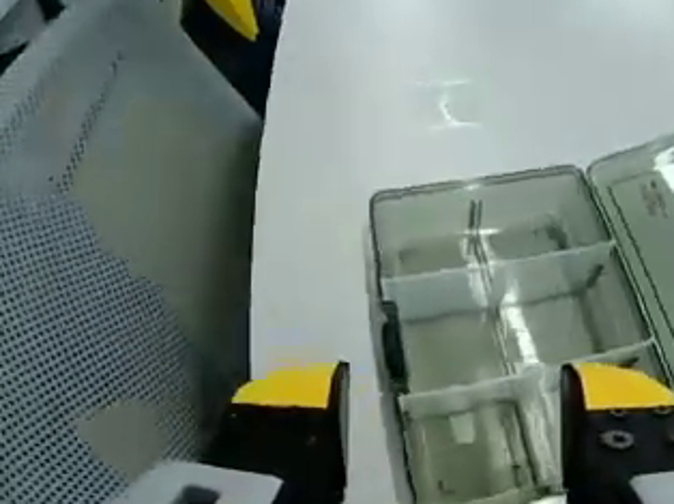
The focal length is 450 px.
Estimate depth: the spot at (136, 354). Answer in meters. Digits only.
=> 0.228
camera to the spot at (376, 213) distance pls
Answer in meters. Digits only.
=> 0.231
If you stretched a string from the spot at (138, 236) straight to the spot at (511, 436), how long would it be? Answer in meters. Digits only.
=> 0.230
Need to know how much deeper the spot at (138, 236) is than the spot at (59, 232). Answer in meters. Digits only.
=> 0.042
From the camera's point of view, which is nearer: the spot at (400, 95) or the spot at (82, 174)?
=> spot at (82, 174)
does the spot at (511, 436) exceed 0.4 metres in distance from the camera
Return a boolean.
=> False
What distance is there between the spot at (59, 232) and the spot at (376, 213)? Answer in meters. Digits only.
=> 0.174
